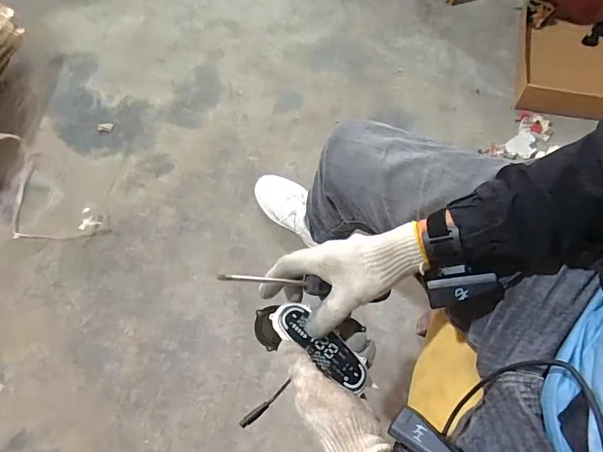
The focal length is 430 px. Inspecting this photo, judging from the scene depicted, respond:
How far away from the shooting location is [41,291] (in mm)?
968

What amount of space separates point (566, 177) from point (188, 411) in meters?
0.79

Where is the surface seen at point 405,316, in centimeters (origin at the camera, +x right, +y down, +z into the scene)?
(22.2, 19.4, 89.0)

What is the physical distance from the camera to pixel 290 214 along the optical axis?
918mm

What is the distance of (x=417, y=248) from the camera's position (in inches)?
16.77

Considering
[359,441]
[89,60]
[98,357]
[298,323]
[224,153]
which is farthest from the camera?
[89,60]

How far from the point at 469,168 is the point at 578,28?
39.41 inches

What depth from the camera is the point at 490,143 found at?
1072 millimetres

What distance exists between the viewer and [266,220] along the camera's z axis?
3.339ft

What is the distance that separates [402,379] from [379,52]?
0.87m

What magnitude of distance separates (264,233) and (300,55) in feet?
1.74

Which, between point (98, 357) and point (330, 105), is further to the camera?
point (330, 105)

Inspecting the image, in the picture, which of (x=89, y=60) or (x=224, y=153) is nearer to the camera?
(x=224, y=153)

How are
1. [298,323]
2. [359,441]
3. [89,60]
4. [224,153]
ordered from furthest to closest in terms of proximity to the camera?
[89,60] → [224,153] → [298,323] → [359,441]

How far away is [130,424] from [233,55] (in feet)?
3.10

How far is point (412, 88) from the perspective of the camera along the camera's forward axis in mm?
1143

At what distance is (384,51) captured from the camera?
3.954ft

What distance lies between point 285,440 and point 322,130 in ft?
2.50

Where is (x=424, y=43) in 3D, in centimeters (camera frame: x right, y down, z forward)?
(34.5, -50.7, 119.5)

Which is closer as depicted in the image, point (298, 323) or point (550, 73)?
point (298, 323)

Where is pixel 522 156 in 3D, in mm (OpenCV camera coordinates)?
(537, -166, 1018)

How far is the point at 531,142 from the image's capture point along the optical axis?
3.429 ft

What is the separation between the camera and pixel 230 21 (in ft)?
3.98
